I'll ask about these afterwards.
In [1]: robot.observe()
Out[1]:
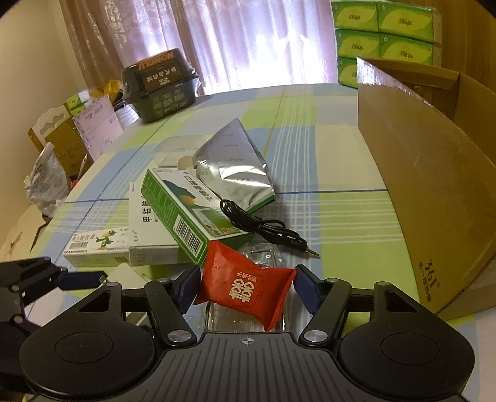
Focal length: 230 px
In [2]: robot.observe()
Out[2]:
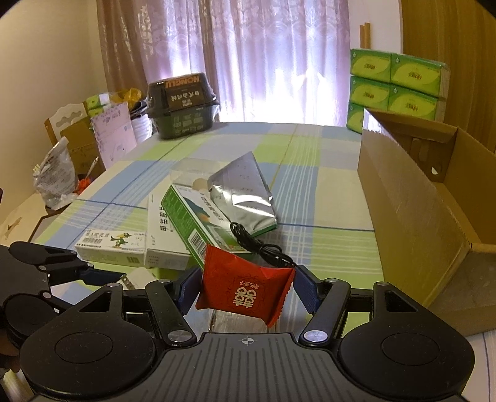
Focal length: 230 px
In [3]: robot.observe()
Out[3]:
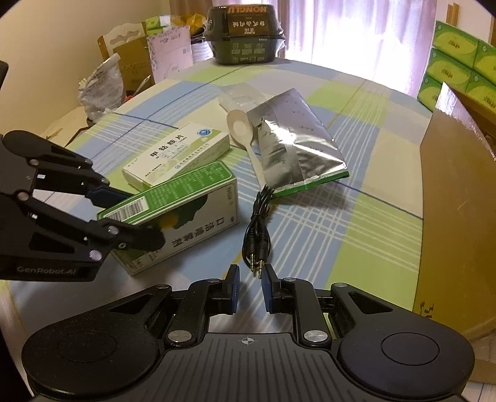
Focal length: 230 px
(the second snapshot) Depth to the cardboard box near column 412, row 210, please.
It's about 0.163 m away.
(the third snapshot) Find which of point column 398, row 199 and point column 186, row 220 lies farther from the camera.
Point column 398, row 199 is further away.
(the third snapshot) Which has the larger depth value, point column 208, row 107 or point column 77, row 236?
Point column 208, row 107, it's more distant.
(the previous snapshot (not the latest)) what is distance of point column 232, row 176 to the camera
It's roughly 0.314 m from the lens.
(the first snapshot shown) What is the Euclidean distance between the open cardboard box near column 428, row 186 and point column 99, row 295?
Roughly 0.210 m.
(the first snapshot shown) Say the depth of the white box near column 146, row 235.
The white box near column 146, row 235 sits about 0.196 m away.
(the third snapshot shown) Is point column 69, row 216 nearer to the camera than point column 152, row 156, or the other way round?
Point column 69, row 216.
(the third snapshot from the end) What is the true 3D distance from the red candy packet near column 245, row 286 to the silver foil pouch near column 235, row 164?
0.145 m
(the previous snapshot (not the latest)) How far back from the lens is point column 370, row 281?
0.221 m, roughly.
